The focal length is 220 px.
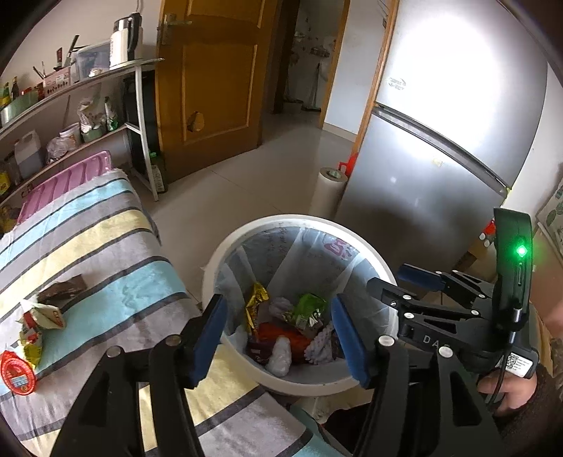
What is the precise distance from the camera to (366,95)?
68.74 inches

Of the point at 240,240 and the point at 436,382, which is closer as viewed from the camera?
the point at 436,382

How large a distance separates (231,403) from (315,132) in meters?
2.477

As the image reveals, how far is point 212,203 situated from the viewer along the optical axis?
1.058 meters

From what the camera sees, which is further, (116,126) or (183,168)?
(183,168)

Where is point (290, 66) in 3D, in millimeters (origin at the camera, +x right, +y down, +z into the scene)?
(170, -2409, 2250)

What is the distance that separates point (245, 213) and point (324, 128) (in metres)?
1.856

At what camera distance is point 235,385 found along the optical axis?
12.8 centimetres

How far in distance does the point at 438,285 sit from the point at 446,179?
0.467 m

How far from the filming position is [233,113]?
3.892 feet

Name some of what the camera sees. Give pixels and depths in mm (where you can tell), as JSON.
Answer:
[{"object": "red round foil lid", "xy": [16, 369]}, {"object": "dark brown wrapper", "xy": [63, 287]}, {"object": "yellow-green crumpled snack wrapper", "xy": [39, 320]}, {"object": "striped cloth-covered table", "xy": [116, 246], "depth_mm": 190}, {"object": "gold foil wrapper", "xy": [255, 299], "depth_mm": 360}]

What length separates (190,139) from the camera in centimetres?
107.0

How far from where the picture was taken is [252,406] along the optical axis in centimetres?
11.9

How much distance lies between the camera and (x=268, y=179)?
50.47 inches

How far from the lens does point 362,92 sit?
69.02 inches

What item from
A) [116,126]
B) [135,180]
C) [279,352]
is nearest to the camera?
[279,352]

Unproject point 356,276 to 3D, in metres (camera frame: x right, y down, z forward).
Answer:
(0.122, 0.054, 0.322)

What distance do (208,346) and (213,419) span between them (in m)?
0.083
